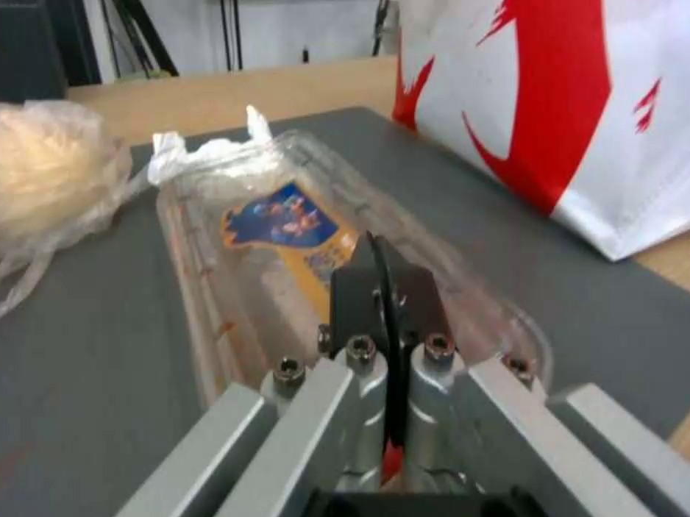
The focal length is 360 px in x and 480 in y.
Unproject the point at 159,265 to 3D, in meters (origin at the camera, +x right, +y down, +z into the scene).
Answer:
(-0.114, 0.003, 0.218)

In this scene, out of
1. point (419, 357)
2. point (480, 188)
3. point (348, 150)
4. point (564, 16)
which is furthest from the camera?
point (348, 150)

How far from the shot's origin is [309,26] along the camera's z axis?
2.946m

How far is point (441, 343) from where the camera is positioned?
0.100m

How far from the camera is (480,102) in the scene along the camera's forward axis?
286 mm

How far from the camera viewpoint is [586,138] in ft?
0.748

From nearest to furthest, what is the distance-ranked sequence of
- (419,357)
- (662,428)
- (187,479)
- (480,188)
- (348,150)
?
(187,479)
(419,357)
(662,428)
(480,188)
(348,150)

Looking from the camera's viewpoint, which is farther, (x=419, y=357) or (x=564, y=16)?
(x=564, y=16)

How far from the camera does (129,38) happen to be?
6.818ft

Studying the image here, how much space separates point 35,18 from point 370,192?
427mm

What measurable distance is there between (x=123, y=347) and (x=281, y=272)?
0.272 ft

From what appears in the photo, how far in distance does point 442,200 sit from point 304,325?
0.166m

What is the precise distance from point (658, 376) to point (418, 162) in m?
0.229

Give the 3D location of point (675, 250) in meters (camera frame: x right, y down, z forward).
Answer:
(0.225, -0.004, 0.242)

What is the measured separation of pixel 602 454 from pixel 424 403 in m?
0.039

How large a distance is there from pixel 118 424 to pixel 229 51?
2.621 m

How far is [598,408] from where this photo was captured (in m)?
0.078

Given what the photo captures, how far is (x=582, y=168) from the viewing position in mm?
236

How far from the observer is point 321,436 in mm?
72

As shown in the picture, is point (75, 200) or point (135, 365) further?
point (75, 200)

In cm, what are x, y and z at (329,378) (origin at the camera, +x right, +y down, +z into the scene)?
(-0.4, 2.1, 8.4)

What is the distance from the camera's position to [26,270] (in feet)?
0.687

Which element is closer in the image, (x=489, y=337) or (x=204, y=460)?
(x=204, y=460)
